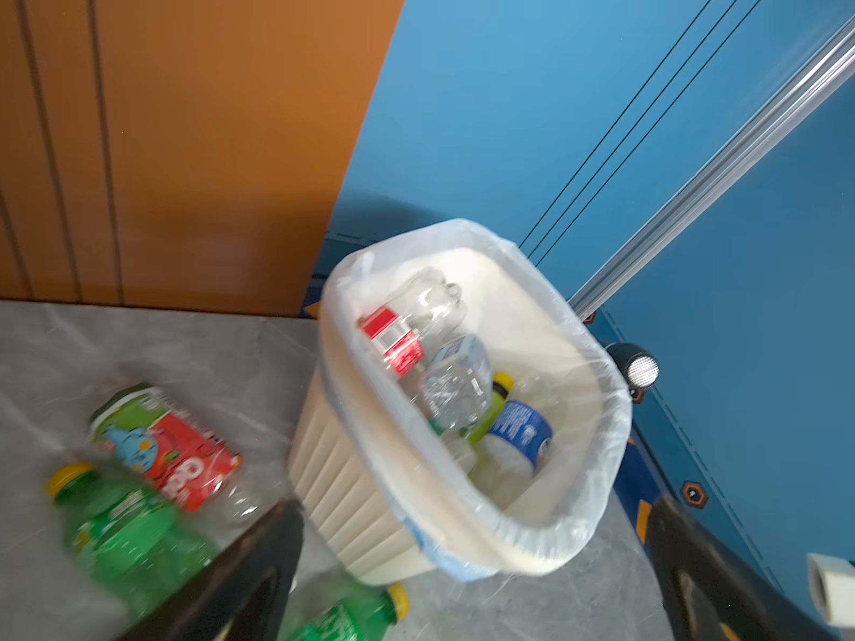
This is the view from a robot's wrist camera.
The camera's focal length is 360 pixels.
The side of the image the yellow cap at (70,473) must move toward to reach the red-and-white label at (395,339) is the right.
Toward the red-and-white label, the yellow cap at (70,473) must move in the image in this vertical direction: up.
